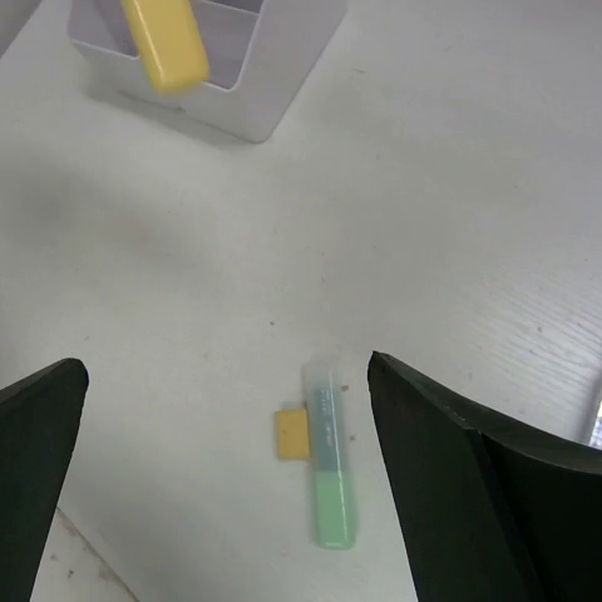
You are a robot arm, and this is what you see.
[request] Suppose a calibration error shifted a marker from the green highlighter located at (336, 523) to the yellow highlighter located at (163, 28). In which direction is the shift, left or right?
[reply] Left.
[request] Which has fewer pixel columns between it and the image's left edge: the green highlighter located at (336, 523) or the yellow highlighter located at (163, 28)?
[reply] The yellow highlighter.
